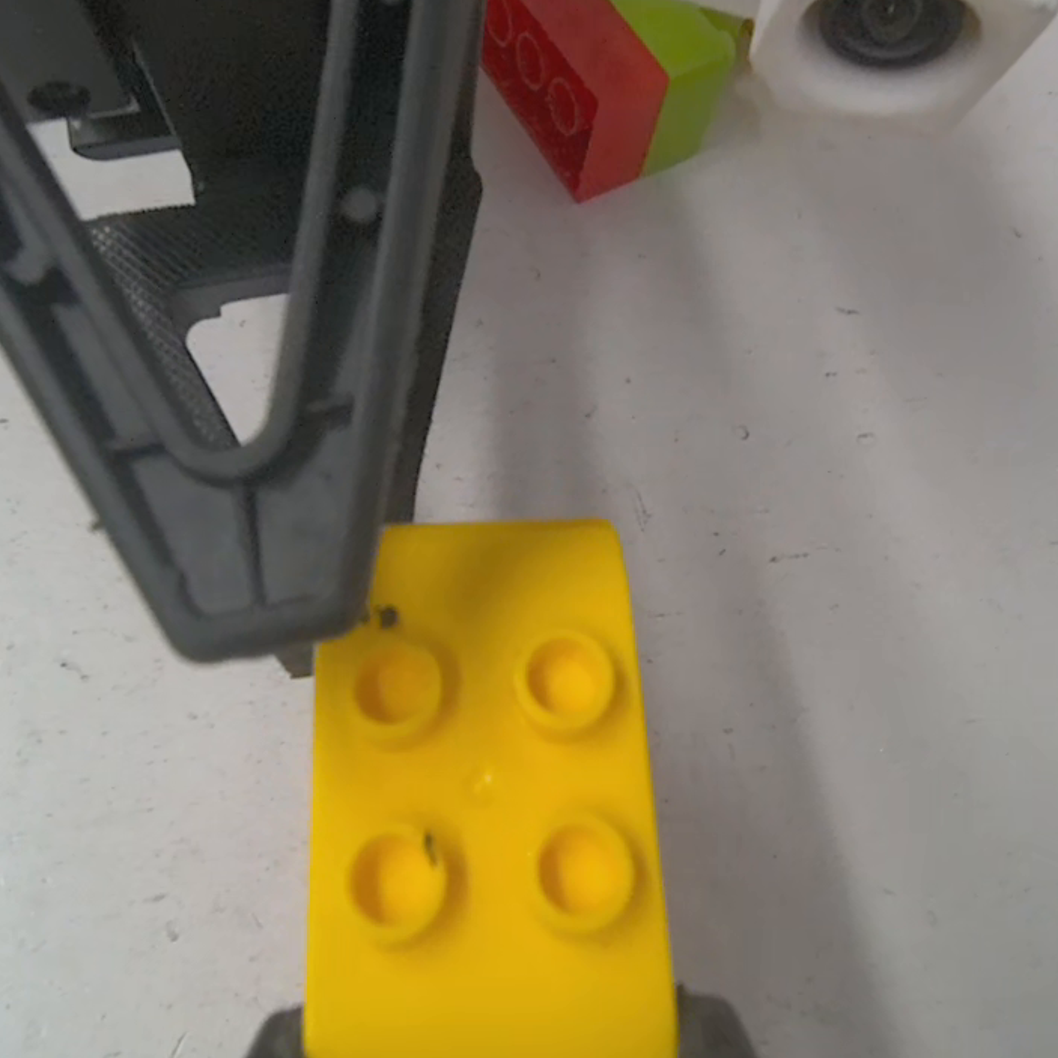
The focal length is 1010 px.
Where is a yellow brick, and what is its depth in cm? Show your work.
Pixel: (494, 1003)
Opposite edges: (312, 863), (658, 857)
Size in the image = √((658 - 312)² + (863 - 857)²) = 346 px
Physical size ≈ 3.0 cm
Depth = focal length × physical size / size in the image = 1010 × 3.0 / 346 = 8.8 cm
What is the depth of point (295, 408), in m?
0.071
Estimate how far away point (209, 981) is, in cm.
17.4
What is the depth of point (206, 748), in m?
0.191
